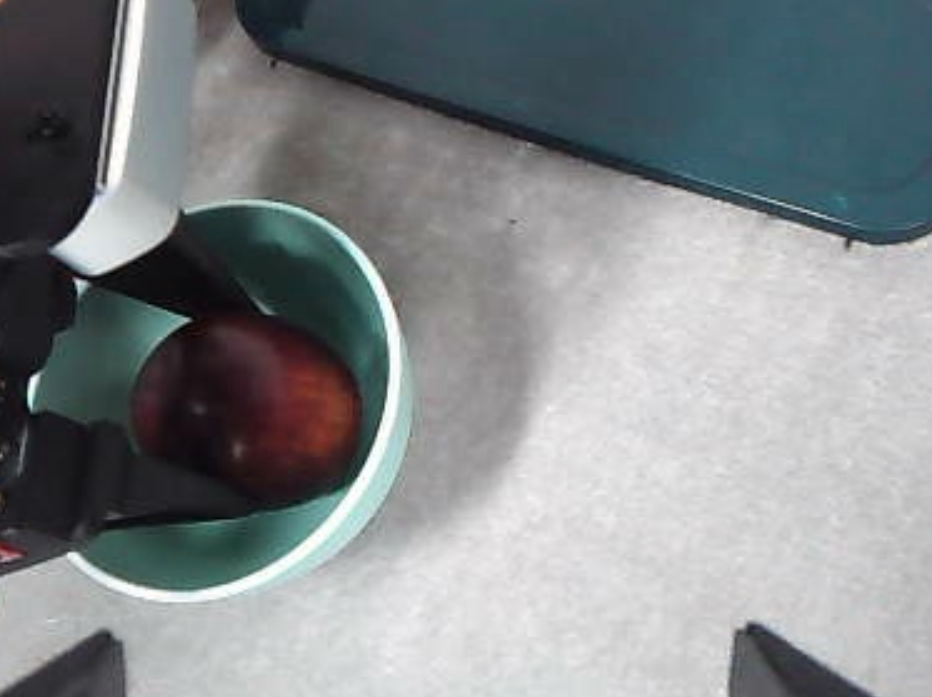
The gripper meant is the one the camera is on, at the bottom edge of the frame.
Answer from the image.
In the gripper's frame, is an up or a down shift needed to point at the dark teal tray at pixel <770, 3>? Up
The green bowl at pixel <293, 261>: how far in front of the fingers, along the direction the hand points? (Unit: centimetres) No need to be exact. 23 centimetres
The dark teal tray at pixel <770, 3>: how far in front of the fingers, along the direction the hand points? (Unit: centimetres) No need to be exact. 28 centimetres
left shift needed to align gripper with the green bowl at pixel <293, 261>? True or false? True
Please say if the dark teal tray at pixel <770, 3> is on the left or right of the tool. Right
